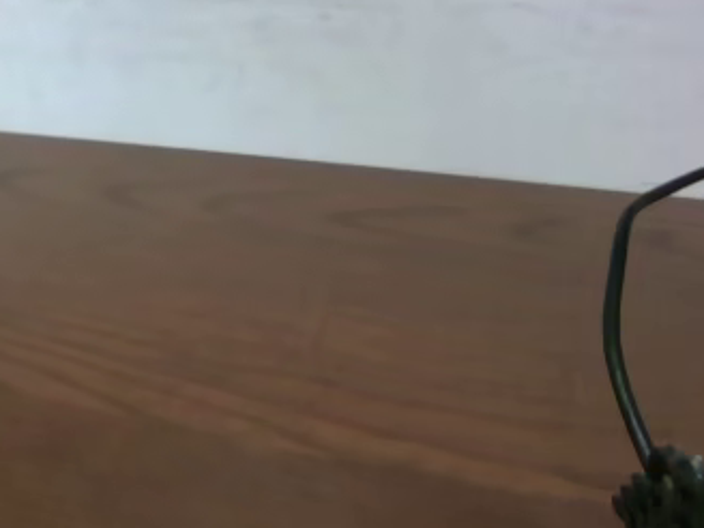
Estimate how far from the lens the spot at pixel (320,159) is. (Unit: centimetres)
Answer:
I'd estimate 64.3 cm.
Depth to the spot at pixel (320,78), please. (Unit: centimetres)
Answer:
About 60.4 cm from the camera.
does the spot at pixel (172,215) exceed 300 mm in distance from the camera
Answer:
Yep.
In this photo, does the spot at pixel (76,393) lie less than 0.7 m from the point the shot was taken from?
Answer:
Yep.
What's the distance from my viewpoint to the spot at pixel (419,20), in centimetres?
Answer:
56.9 cm or so.
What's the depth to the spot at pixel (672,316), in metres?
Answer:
Somewhere near 0.441 m.
